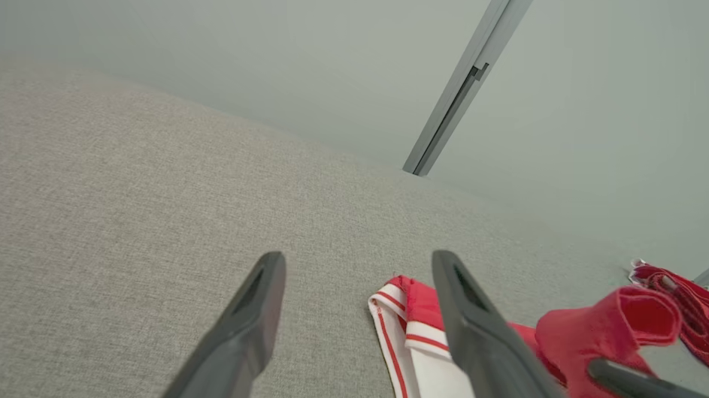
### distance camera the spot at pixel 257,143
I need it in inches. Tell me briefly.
I'd say 16.3 in.

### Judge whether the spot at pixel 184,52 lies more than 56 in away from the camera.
nope

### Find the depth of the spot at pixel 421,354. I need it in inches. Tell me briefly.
It's roughly 8.9 in from the lens.

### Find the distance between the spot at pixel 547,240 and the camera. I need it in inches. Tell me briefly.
Somewhere near 19.0 in.

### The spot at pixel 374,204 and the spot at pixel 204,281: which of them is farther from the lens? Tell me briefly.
It would be the spot at pixel 374,204.

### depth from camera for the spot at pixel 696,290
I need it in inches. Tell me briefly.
Its depth is about 16.4 in.

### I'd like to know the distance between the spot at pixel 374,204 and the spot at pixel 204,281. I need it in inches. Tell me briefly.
About 7.8 in, straight-line.

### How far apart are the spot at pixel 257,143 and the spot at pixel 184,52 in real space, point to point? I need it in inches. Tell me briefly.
They're about 15.5 in apart.

